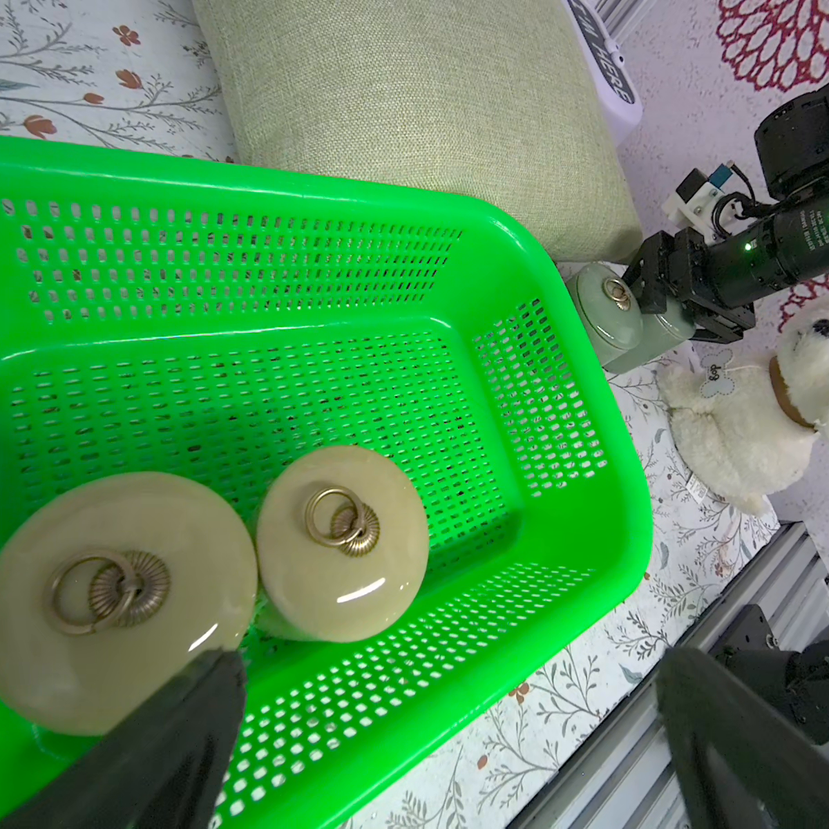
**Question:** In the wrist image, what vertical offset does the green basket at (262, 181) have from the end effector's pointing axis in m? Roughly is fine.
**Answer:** Just 0.08 m up.

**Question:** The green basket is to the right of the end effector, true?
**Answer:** No

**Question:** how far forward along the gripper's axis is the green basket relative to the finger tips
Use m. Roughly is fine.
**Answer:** 0.20 m along the approach axis.

